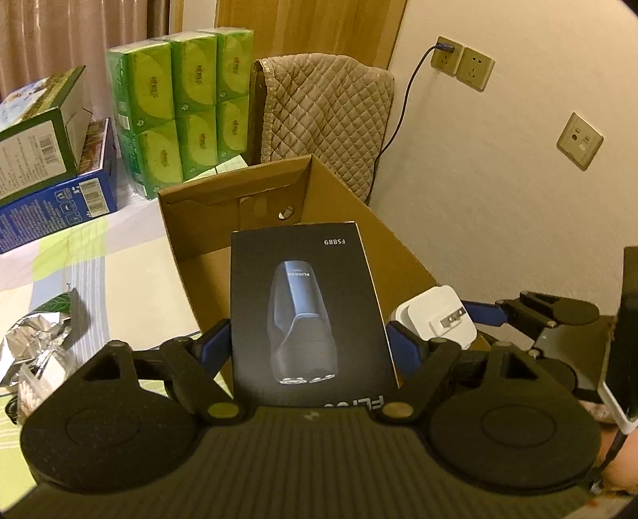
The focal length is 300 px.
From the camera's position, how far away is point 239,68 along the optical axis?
1.467ft

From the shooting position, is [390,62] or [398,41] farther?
[390,62]

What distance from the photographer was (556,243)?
0.495m

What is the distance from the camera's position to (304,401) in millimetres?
120

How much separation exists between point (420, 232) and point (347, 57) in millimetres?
541

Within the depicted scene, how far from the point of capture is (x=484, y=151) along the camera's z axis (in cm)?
59.0

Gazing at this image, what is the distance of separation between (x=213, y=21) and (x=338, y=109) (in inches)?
14.95

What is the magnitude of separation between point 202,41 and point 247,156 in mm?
328

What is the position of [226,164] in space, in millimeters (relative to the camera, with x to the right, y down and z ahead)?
(-170, -178, 561)

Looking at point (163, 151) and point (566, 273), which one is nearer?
point (163, 151)

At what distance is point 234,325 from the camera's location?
13.8cm

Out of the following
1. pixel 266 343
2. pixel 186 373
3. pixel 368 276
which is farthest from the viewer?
pixel 368 276

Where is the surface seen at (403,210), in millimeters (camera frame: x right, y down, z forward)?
(284, -134, 886)

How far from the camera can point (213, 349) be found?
11.6 cm

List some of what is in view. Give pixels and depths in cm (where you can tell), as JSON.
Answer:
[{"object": "open cardboard carton", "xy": [223, 200], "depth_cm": 35.7}, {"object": "foil packet", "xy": [36, 351]}, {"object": "charger", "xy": [435, 319], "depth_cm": 21.6}, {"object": "black shaver box", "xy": [307, 308], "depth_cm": 14.3}]

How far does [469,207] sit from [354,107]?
1.292 ft

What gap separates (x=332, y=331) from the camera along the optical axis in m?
0.138

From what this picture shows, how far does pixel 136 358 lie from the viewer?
0.083 metres
